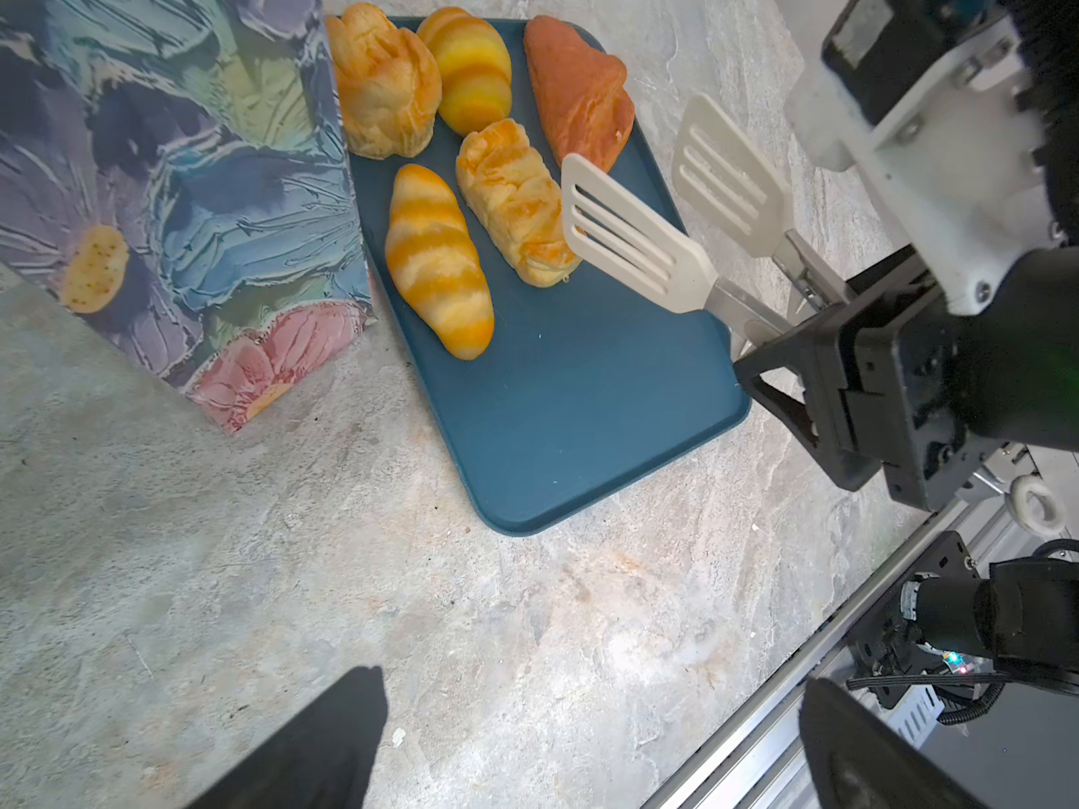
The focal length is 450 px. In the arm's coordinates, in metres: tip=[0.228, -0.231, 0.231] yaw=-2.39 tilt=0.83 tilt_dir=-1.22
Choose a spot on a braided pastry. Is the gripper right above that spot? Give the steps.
Braided pastry: at (516, 199)
Going straight down, the gripper lands at: (451, 610)
Gap right in the image ≈ 0.015 m
Gap up in the image ≈ 0.259 m
Image right, in the arm's axes = (cos(yaw), sin(yaw)) = (cos(-2.39), sin(-2.39)) = (-0.731, -0.683)
Image up, in the arm's axes = (-sin(yaw), cos(yaw)) = (0.683, -0.731)
Move = gap right × image right + gap up × image up = 0.015 × (-0.731, -0.683) + 0.259 × (0.683, -0.731) = (0.166, -0.200) m
New position = tip + move = (0.228, -0.231) + (0.166, -0.200) = (0.394, -0.431) m
Length of the move = √(0.166² + (-0.200)²) = 0.260 m
Lined up (within 0.02 m)? 0.260 ≥ 0.02, so no
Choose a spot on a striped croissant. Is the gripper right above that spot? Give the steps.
Striped croissant: at (438, 258)
Going straight down, the gripper lands at: (451, 610)
Gap right in the image ≈ -0.032 m
Gap up in the image ≈ 0.205 m
Image right, in the arm's axes = (cos(yaw), sin(yaw)) = (cos(-2.39), sin(-2.39)) = (-0.731, -0.683)
Image up, in the arm's axes = (-sin(yaw), cos(yaw)) = (0.683, -0.731)
Move = gap right × image right + gap up × image up = -0.032 × (-0.731, -0.683) + 0.205 × (0.683, -0.731) = (0.163, -0.128) m
New position = tip + move = (0.228, -0.231) + (0.163, -0.128) = (0.391, -0.359) m
Length of the move = √(0.163² + (-0.128)²) = 0.207 m
Lined up (within 0.02 m)? 0.207 ≥ 0.02, so no
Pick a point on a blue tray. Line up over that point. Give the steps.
Blue tray: at (571, 420)
Going straight down, the gripper lands at: (451, 610)
Gap right in the image ≈ 0.076 m
Gap up in the image ≈ 0.126 m
Image right, in the arm's axes = (cos(yaw), sin(yaw)) = (cos(-2.39), sin(-2.39)) = (-0.731, -0.683)
Image up, in the arm's axes = (-sin(yaw), cos(yaw)) = (0.683, -0.731)
Move = gap right × image right + gap up × image up = 0.076 × (-0.731, -0.683) + 0.126 × (0.683, -0.731) = (0.031, -0.144) m
New position = tip + move = (0.228, -0.231) + (0.031, -0.144) = (0.259, -0.375) m
Length of the move = √(0.031² + (-0.144)²) = 0.147 m
Already lined up (within 0.02 m)? 0.147 ≥ 0.02, so no
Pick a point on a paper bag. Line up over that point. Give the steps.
Paper bag: at (179, 196)
Going straight down, the gripper lands at: (451, 610)
Gap right in the image ≈ -0.118 m
Gap up in the image ≈ 0.135 m
Image right, in the arm's axes = (cos(yaw), sin(yaw)) = (cos(-2.39), sin(-2.39)) = (-0.731, -0.683)
Image up, in the arm's axes = (-sin(yaw), cos(yaw)) = (0.683, -0.731)
Move = gap right × image right + gap up × image up = -0.118 × (-0.731, -0.683) + 0.135 × (0.683, -0.731) = (0.178, -0.018) m
New position = tip + move = (0.228, -0.231) + (0.178, -0.018) = (0.406, -0.249) m
Length of the move = √(0.178² + (-0.018)²) = 0.179 m
Already lined up (within 0.02 m)? 0.179 ≥ 0.02, so no
